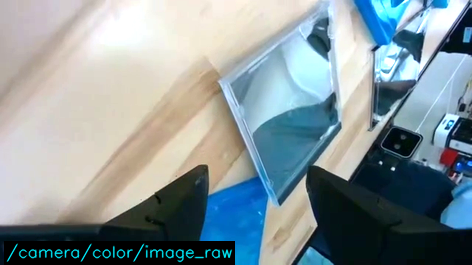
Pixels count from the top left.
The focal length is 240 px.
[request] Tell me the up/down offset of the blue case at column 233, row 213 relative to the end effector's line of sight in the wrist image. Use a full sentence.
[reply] In the end effector frame, the vertical misalignment between the approach axis and the blue case at column 233, row 213 is 10.0 centimetres down.
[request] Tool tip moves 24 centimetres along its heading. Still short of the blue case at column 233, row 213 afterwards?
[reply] No.
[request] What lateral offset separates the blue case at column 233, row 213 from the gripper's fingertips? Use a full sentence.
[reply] The side-to-side move that centers the gripper on the blue case at column 233, row 213 is 1.5 centimetres to the left.
